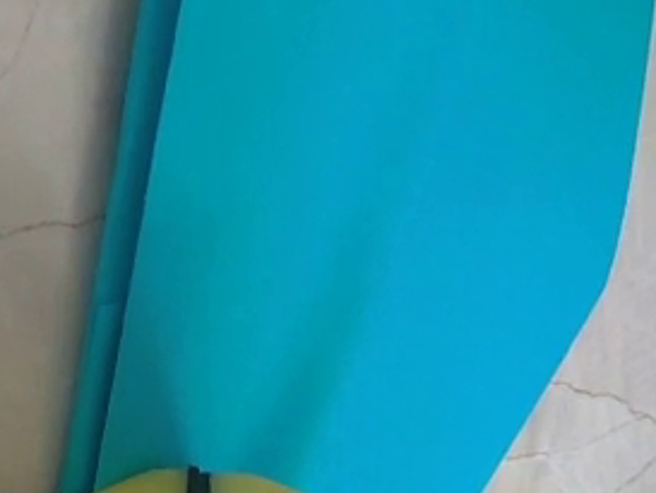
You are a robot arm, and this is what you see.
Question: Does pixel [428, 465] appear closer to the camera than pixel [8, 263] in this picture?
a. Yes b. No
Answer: b.

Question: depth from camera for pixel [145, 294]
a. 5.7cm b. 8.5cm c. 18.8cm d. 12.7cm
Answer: b.

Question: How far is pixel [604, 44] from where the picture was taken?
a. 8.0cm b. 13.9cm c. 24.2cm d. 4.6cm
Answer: b.

